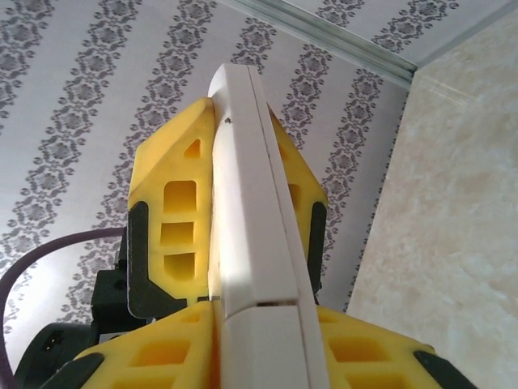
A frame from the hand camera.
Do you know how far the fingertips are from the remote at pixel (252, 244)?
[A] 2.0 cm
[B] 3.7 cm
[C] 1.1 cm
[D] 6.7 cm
B
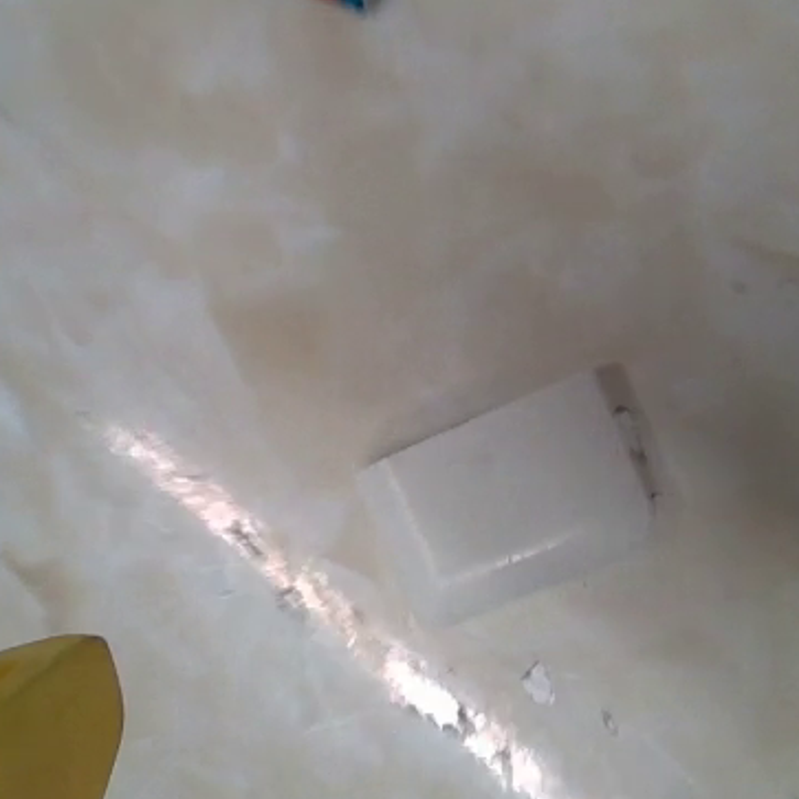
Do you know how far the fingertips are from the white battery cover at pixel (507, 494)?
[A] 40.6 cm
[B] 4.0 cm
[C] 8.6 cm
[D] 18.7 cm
C
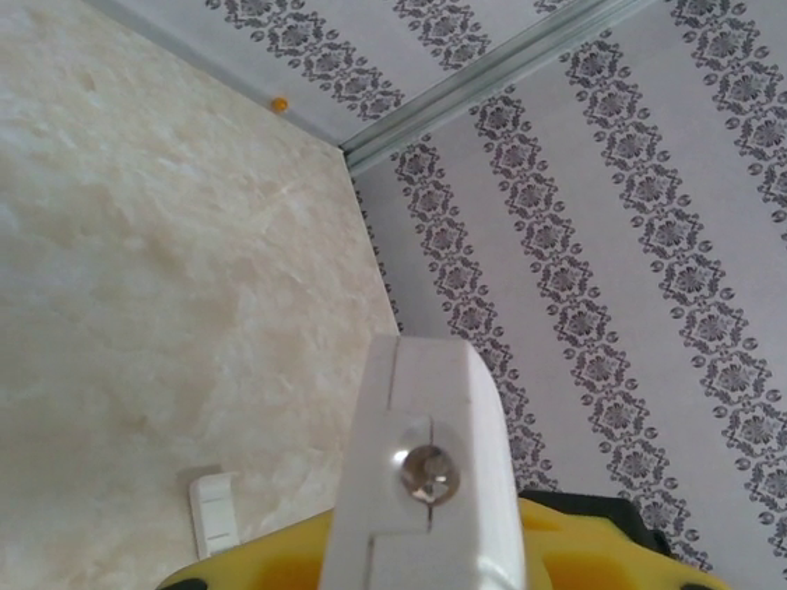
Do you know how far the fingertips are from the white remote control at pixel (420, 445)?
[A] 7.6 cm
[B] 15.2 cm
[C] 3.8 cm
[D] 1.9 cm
C
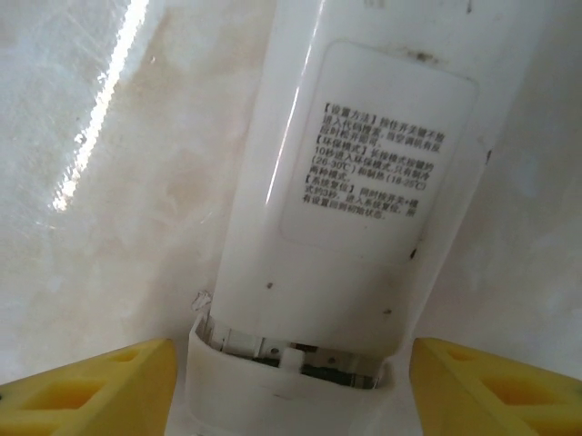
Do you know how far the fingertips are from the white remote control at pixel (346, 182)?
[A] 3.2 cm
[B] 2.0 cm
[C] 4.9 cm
C
